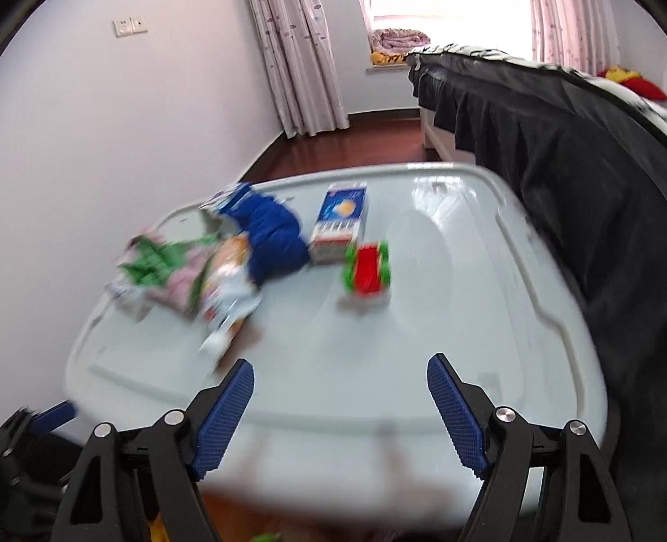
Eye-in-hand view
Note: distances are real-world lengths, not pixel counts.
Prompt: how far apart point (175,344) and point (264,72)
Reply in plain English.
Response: The segment joining point (175,344) and point (264,72) has a length of 199.2 centimetres.

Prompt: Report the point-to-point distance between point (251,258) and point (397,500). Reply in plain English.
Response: distance from point (251,258) to point (397,500) is roughly 25.3 centimetres

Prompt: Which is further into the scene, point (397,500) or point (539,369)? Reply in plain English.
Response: Between point (539,369) and point (397,500), the one that lies farther from the camera is point (539,369).

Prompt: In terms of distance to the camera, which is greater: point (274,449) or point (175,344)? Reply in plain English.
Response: In terms of distance to the camera, between point (274,449) and point (175,344) the larger belongs to point (175,344).

